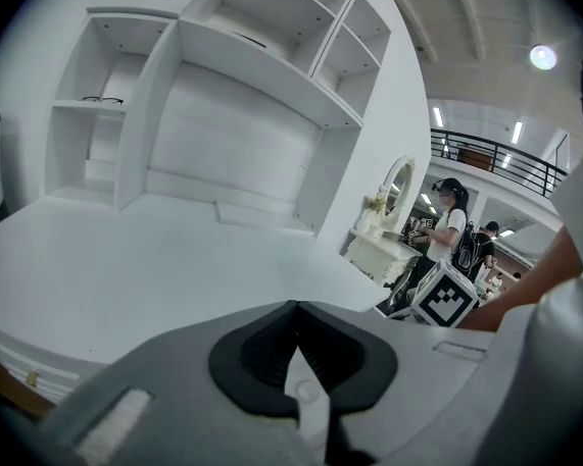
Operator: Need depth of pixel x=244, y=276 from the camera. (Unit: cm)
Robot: Roughly 28.7 centimetres from the viewpoint.
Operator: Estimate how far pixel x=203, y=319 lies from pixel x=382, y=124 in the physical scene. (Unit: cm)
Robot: About 136.9 centimetres.
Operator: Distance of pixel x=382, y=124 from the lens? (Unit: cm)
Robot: About 86.8 centimetres.
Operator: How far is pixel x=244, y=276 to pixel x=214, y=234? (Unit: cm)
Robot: Approximately 17.4 centimetres.
